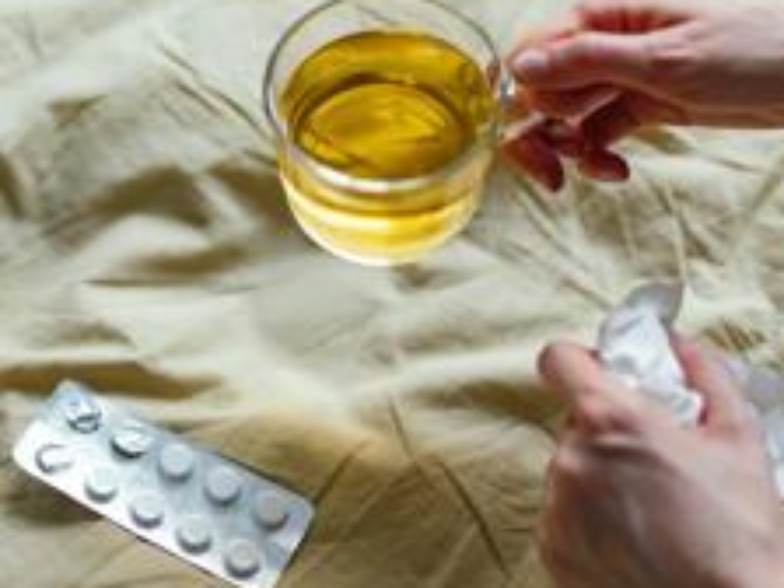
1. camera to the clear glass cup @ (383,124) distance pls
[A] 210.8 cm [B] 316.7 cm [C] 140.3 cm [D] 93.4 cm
[D]
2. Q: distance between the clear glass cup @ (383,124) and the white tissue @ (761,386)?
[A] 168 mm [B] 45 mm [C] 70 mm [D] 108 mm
[A]
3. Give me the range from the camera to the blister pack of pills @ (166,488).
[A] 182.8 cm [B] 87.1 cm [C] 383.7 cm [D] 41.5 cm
[B]
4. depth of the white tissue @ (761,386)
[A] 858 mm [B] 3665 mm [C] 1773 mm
[A]
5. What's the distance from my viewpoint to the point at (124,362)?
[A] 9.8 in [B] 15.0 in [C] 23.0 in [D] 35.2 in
[D]
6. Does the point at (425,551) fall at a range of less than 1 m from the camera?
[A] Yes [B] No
[A]
